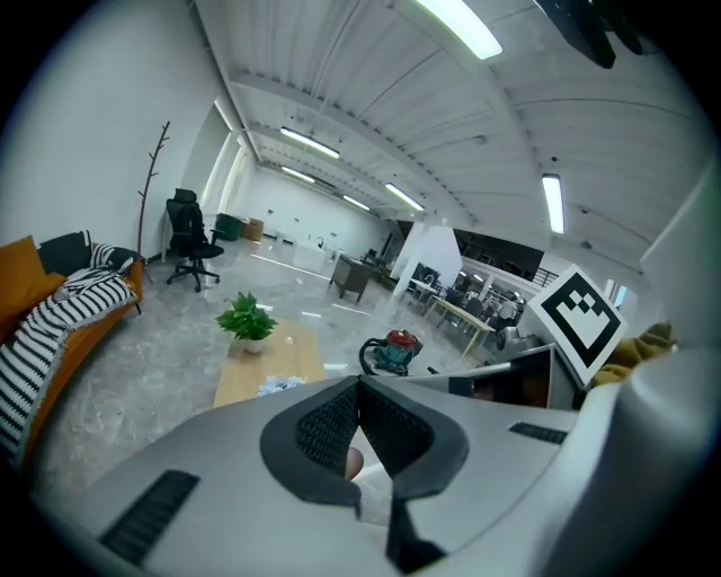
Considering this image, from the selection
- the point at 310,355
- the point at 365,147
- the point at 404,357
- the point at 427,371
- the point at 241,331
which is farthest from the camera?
the point at 365,147

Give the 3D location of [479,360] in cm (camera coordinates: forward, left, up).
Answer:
(303.6, -253.7, -146.9)

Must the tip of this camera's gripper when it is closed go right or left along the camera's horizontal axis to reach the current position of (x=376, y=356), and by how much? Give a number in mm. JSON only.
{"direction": "right", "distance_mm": 199}

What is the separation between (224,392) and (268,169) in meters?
6.754

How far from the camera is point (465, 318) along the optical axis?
10.263ft

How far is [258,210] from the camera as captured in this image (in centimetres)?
514.1

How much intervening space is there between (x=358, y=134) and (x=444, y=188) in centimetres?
203.1

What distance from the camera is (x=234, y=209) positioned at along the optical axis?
4.565 m

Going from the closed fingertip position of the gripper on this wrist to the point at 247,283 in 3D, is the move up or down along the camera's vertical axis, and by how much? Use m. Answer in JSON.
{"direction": "up", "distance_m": 0.163}

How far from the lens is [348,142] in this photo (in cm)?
273.5

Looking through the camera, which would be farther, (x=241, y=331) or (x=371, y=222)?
(x=371, y=222)

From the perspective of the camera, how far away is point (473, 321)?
9.735ft

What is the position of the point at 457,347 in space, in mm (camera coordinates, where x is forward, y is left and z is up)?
(3412, -2205, -1276)

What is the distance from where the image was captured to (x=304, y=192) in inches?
208.79

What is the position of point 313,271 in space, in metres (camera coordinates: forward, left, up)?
(4.377, 1.191, 0.515)

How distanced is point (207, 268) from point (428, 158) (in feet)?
12.923

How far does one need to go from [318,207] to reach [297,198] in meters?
0.779

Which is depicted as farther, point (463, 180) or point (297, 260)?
point (297, 260)

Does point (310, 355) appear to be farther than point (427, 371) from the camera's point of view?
No

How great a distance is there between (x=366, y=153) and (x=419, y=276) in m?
3.800

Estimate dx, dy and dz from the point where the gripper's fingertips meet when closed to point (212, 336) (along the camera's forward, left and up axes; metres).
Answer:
(1.071, 1.273, -0.341)

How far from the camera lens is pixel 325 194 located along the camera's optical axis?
5.424 metres

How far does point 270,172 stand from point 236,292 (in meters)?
5.197

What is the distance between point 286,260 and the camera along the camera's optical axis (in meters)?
4.264

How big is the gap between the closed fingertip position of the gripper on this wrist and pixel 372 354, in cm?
202.3

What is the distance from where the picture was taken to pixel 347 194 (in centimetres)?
545.9

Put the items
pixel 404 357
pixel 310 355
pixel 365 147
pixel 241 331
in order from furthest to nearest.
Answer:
pixel 365 147 > pixel 404 357 > pixel 310 355 > pixel 241 331
